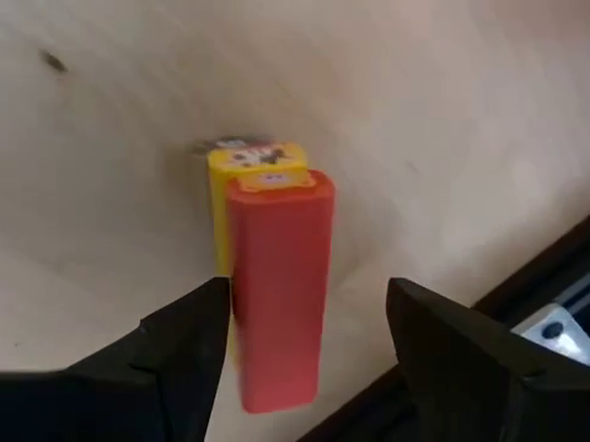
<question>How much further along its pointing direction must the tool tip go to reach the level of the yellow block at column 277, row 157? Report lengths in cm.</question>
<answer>~1.2 centimeters</answer>
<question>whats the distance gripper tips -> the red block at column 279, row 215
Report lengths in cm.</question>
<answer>~2.7 centimeters</answer>
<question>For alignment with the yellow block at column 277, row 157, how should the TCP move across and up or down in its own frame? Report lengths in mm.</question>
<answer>10 millimeters left, then 34 millimeters up</answer>
